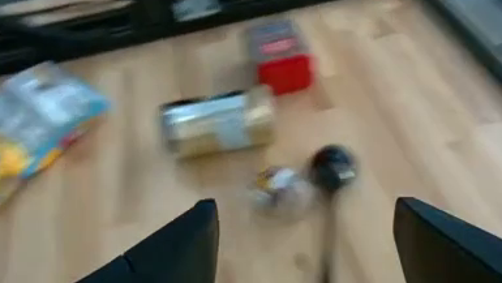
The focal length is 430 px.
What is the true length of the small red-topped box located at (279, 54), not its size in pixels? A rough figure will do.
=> 9 centimeters
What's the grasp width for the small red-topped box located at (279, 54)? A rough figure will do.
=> 6 centimeters
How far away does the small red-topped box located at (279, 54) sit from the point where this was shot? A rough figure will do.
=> 47 centimeters
